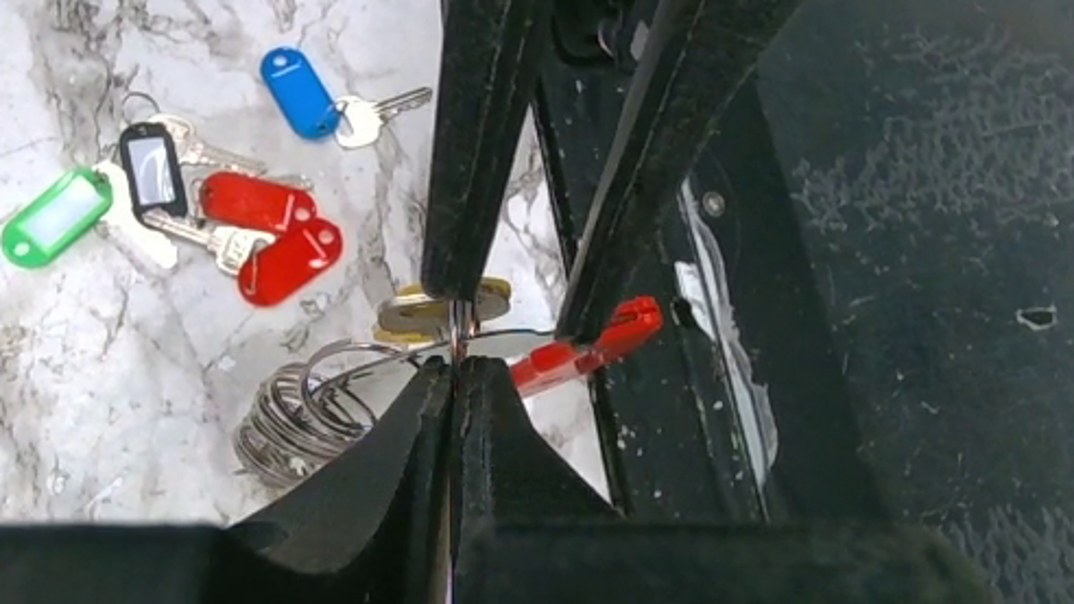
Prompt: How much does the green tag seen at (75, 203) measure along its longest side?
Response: Estimated 48 millimeters.

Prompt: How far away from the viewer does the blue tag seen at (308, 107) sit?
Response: Around 379 millimeters.

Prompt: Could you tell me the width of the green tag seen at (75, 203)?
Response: 22 millimeters wide.

